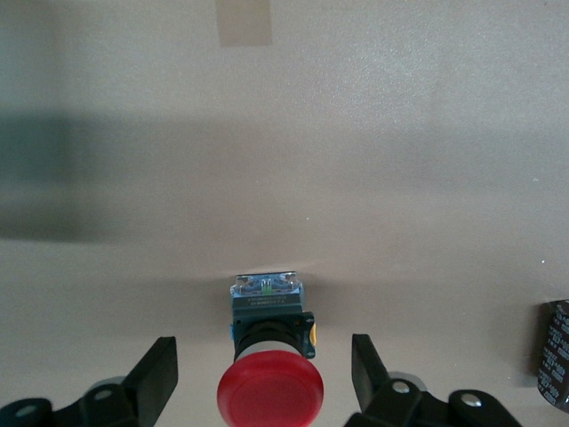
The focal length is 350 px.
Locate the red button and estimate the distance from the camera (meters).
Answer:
(270,389), 0.119 meters

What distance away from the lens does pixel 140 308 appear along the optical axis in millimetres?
190

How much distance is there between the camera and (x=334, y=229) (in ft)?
0.607

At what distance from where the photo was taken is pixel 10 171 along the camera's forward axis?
0.165m

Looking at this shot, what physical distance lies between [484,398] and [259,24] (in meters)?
0.165

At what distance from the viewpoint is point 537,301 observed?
0.679ft

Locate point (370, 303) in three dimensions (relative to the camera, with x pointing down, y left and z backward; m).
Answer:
(0.050, -0.048, -0.199)

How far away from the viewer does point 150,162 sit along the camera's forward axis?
0.168 meters

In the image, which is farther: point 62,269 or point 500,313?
point 500,313

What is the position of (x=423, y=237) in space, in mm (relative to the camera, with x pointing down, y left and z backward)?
(11, -75, -190)

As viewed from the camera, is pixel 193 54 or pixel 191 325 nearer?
pixel 193 54

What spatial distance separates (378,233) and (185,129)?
11.3 cm

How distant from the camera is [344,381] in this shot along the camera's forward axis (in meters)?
0.214

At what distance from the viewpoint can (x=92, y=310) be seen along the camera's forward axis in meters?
0.188

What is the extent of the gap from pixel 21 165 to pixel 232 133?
0.336ft

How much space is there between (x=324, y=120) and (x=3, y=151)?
0.154 metres

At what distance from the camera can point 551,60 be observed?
16.7cm

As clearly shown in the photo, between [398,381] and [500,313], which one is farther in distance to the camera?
[500,313]
